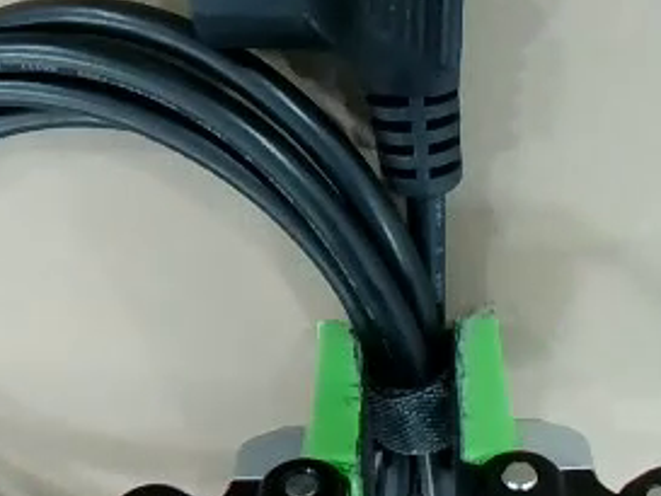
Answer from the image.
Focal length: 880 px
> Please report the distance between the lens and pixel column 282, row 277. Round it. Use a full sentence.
Looking through the camera, pixel column 282, row 277 is about 6 inches away.
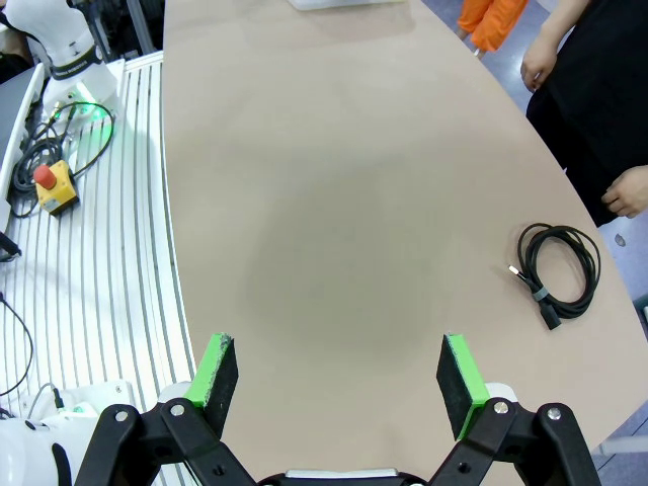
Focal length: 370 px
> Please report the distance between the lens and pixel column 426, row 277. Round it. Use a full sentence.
Looking through the camera, pixel column 426, row 277 is about 16 inches away.
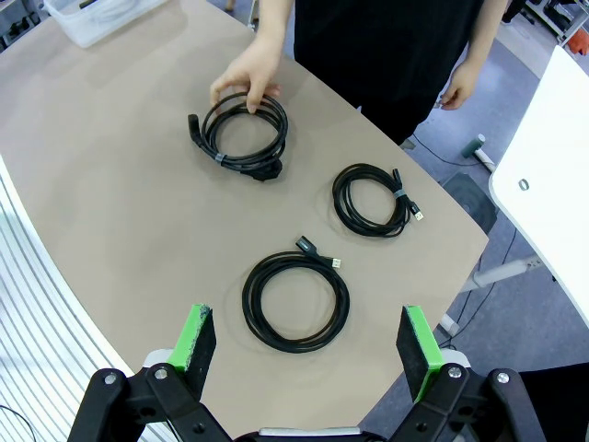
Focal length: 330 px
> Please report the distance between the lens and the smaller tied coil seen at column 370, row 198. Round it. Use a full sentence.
Looking through the camera, the smaller tied coil seen at column 370, row 198 is about 22 inches away.
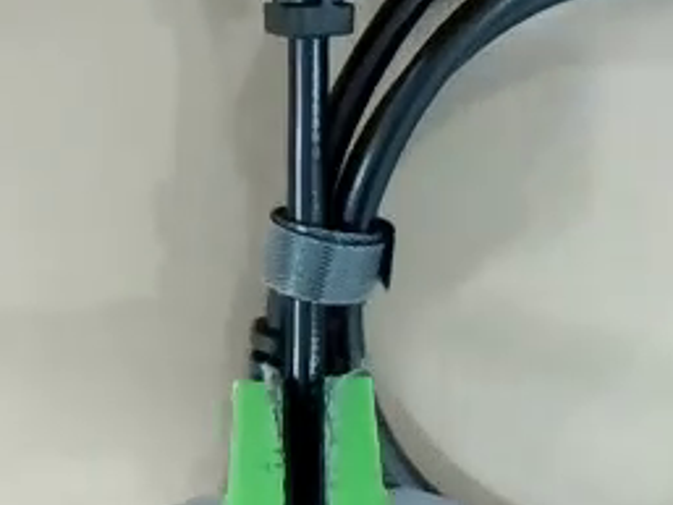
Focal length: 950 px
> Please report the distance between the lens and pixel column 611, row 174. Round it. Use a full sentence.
Looking through the camera, pixel column 611, row 174 is about 7 inches away.
